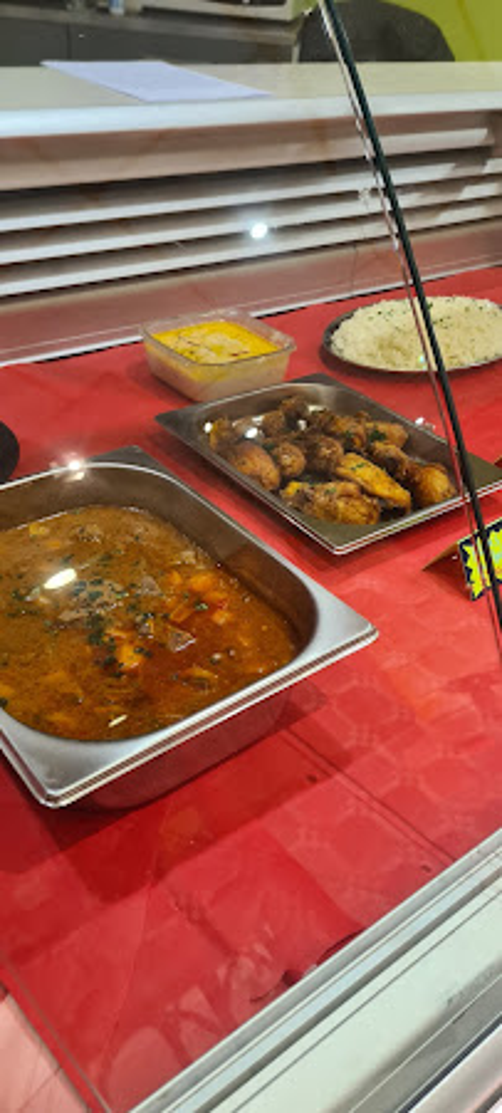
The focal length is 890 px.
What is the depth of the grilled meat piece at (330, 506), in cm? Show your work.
Edge pixels: (281, 496), (380, 506)
True size ~ 14.2 cm
Apparent size = sqrt((380 - 281)**2 + (506 - 496)**2) = 100 px
Depth = focal length * true size / apparent size = 890 * 14.2 / 100 = 126.4 cm
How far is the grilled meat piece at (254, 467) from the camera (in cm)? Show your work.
Edge pixels: (228, 453), (280, 485)
True size ~ 9.1 cm
Apparent size = sqrt((280 - 228)**2 + (485 - 453)**2) = 61 px
Depth = focal length * true size / apparent size = 890 * 9.1 / 61 = 132.8 cm
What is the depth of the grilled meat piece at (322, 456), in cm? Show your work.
Edge pixels: (320, 434), (320, 479)
True size ~ 6.9 cm
Apparent size = 479 - 434 = 45 px
Depth = focal length * true size / apparent size = 890 * 6.9 / 45 = 136.5 cm
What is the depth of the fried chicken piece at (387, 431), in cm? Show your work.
Edge pixels: (364, 430), (408, 437)
True size ~ 7.2 cm
Apparent size = sqrt((408 - 364)**2 + (437 - 430)**2) = 45 px
Depth = focal length * true size / apparent size = 890 * 7.2 / 45 = 142.4 cm
